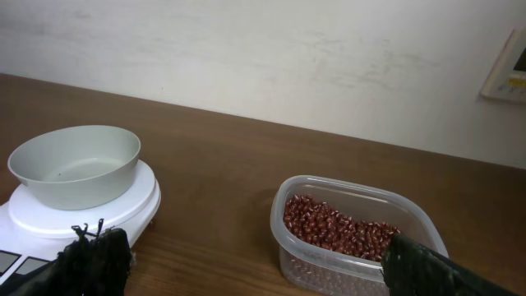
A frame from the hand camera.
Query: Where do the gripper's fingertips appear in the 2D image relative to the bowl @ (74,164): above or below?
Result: Below.
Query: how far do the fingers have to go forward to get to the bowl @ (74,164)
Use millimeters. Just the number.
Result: 218
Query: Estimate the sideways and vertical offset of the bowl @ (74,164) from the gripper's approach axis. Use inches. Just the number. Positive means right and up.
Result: -9.2, -3.3
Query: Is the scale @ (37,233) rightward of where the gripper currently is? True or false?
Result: False.
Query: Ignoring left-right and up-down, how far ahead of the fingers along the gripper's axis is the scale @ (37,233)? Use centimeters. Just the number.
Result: 12.1
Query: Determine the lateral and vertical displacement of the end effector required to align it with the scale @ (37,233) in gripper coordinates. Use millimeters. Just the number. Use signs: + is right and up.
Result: -213, -108
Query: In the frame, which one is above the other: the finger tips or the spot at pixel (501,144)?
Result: The spot at pixel (501,144).
